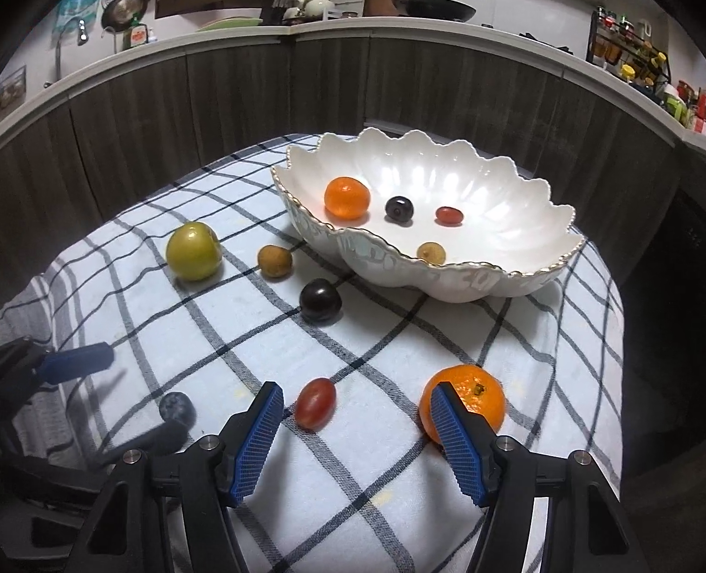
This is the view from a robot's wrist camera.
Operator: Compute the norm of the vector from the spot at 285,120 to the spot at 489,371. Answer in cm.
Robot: 123.4 centimetres
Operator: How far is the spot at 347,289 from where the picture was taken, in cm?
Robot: 21.5 centimetres
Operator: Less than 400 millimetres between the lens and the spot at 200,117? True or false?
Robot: false
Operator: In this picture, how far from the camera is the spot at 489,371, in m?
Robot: 0.163 metres
